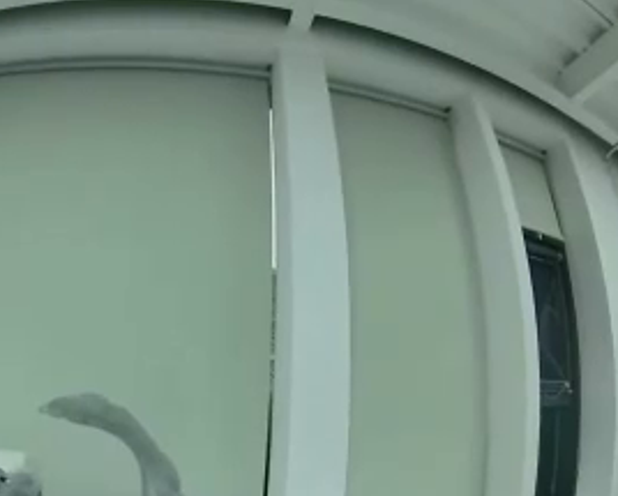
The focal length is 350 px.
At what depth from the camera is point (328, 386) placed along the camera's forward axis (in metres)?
1.099

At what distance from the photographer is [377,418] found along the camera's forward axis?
49.62 inches

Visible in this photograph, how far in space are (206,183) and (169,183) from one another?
14.7cm

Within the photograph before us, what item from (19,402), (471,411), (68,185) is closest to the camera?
(19,402)

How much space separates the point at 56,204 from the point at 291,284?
0.942m

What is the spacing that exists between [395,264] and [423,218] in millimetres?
307

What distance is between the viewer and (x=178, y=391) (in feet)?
3.438

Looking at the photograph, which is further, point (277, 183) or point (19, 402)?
point (277, 183)

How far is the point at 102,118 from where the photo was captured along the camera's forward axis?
132.9cm

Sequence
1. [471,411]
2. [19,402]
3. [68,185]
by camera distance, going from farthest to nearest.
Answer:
[471,411], [68,185], [19,402]

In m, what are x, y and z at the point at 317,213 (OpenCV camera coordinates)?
(0.030, -0.125, 1.326)

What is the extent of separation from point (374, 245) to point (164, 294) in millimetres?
875

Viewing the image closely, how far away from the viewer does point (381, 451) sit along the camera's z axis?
1223 millimetres

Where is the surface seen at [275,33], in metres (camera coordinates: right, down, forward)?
(-0.099, -1.000, 1.604)

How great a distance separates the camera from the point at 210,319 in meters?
1.184

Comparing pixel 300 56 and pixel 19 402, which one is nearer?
pixel 19 402

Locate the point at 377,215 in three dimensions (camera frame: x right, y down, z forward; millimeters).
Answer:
(291, -139, 1596)

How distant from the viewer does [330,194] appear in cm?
138.1

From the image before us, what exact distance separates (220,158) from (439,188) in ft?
3.489

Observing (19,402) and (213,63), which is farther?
(213,63)

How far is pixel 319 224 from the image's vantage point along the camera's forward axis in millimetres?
1311

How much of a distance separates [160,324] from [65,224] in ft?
1.756

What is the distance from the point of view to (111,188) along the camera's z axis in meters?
1.224
